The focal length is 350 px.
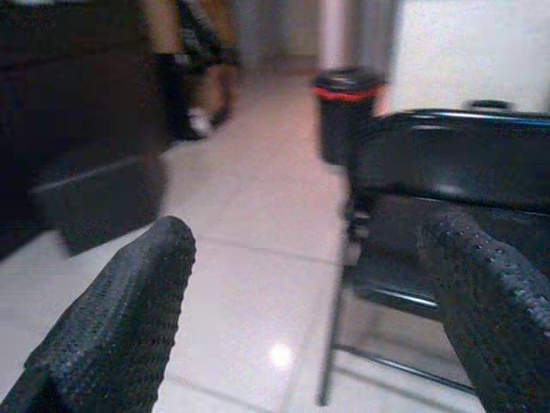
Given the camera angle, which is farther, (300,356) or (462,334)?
(300,356)

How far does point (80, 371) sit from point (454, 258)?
0.264ft

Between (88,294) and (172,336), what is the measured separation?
0.025m

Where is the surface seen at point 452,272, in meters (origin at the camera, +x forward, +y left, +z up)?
(0.085, -0.043, -0.016)

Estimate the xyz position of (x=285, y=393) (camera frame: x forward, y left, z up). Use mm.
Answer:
(869, -23, -466)

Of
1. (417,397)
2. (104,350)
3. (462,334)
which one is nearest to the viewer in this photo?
(104,350)

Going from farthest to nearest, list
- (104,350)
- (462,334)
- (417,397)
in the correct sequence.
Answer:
(417,397) > (462,334) > (104,350)

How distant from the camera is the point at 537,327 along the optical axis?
0.204ft

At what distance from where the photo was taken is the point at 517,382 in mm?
67

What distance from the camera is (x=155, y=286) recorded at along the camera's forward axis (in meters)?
0.070

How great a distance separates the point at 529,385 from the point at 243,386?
0.926 m

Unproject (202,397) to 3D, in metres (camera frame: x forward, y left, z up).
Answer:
(0.868, 0.185, -0.474)

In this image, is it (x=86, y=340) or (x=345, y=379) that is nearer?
(x=86, y=340)

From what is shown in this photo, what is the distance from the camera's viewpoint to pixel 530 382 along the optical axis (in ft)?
0.224

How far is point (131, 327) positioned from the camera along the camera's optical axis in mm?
63

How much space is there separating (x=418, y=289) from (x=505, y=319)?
24.30 inches

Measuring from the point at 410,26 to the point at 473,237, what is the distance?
135.2 centimetres

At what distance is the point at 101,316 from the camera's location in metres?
0.063

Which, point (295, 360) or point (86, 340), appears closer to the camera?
point (86, 340)

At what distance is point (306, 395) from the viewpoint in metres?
0.873

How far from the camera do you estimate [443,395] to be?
85.3cm

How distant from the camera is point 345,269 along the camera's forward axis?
69.1 cm
